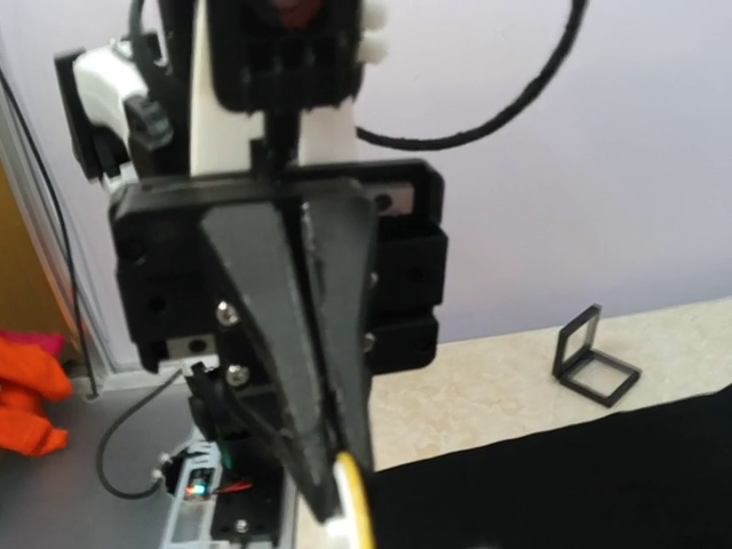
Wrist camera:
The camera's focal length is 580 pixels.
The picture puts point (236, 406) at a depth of 16.9 centimetres.
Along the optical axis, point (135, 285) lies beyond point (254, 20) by 4.1 centimetres.
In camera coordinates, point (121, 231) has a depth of 14.9 centimetres.
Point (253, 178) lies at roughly 16.8 centimetres from the camera.
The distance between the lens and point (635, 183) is 69.3 centimetres.
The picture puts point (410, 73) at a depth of 62.7 centimetres.
